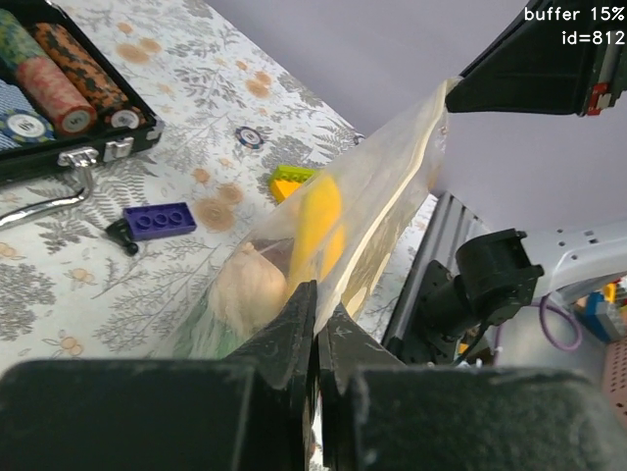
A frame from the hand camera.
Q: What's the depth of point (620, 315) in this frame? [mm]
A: 799 mm
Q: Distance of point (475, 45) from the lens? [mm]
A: 637 mm
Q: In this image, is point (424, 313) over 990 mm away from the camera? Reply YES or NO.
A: NO
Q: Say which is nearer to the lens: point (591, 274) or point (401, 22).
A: Point (591, 274)
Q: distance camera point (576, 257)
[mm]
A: 426 mm
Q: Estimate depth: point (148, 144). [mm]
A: 451 mm
